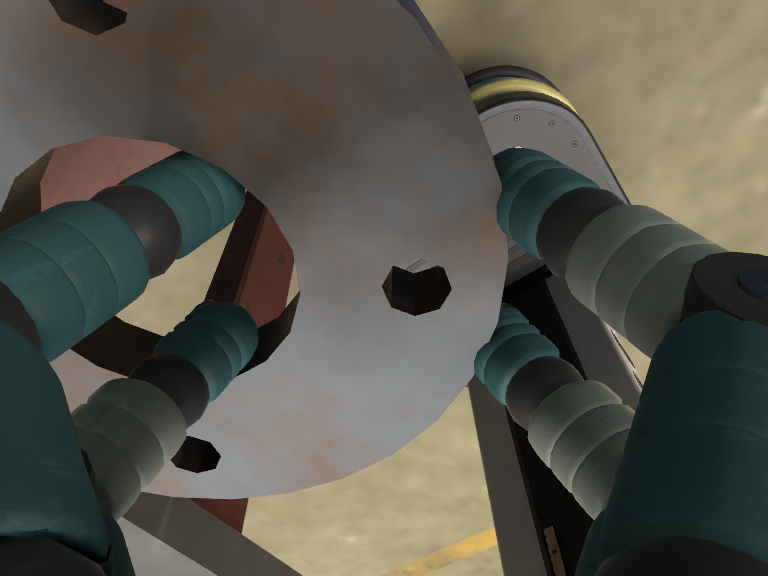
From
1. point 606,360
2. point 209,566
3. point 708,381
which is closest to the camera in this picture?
point 708,381

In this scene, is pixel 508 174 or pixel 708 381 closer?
pixel 708 381

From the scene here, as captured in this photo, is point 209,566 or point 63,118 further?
point 209,566

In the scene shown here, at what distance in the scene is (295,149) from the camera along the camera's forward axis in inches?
4.11

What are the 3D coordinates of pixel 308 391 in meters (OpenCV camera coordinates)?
(-0.017, 0.023, 0.137)

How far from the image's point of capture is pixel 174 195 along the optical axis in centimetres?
9.9

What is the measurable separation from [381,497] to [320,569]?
0.385 metres

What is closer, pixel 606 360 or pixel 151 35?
pixel 151 35

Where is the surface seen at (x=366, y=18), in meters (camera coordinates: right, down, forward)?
(-0.003, -0.041, 0.092)

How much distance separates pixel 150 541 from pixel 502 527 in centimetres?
50.0

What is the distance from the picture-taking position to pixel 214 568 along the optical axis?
281 millimetres

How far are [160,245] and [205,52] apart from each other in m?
0.031

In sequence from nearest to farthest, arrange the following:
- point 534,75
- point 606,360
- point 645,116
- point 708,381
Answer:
point 708,381, point 606,360, point 534,75, point 645,116

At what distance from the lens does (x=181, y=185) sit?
101 mm

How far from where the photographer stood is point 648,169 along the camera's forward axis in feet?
3.666

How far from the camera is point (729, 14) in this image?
3.182 ft

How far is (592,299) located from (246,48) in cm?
6.6

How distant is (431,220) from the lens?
0.365 feet

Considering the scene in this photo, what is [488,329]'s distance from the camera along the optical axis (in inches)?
4.94

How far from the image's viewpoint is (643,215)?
89 millimetres

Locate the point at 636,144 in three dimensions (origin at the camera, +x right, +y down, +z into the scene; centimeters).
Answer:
(45.4, -25.8, 109.0)

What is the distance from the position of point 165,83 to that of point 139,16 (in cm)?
1.0

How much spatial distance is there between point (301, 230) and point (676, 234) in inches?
2.49
